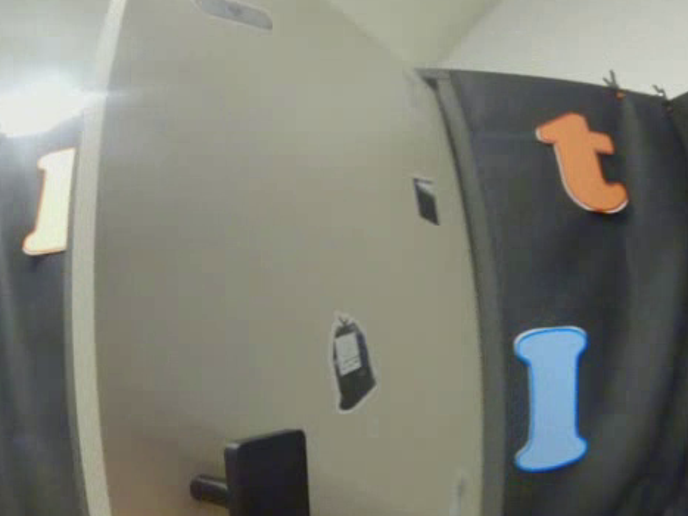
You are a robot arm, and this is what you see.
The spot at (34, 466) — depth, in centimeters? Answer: The spot at (34, 466) sits about 77.1 centimeters away.
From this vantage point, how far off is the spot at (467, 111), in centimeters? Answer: 106.7 centimeters or so.
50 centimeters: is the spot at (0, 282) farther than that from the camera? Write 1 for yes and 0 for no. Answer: 1
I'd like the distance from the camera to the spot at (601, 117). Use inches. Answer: Depth: 40.3 inches.
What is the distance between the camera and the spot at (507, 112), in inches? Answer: Approximately 41.4 inches.
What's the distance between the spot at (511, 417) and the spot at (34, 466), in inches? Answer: Around 39.8 inches.
